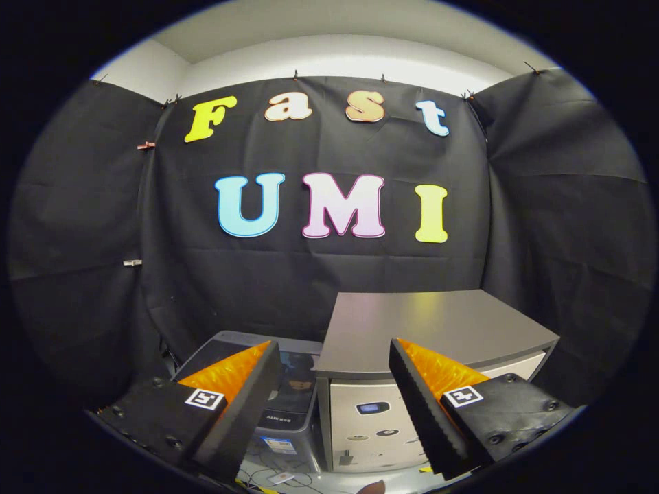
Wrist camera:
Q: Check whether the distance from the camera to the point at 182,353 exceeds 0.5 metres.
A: Yep.
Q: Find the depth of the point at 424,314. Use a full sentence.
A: The camera sees the point at 424,314 at a depth of 0.382 metres.
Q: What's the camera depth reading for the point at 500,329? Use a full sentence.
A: The distance from the camera to the point at 500,329 comes out to 0.269 metres.
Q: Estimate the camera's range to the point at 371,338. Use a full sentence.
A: The z-distance from the camera to the point at 371,338 is 0.316 metres.
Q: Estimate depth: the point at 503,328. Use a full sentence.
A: From where the picture was taken, the point at 503,328 is about 0.269 metres away.
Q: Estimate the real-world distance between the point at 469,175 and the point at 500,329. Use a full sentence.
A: The distance from the point at 469,175 to the point at 500,329 is 0.950 metres.
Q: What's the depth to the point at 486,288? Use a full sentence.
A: The distance from the camera to the point at 486,288 is 0.870 metres.
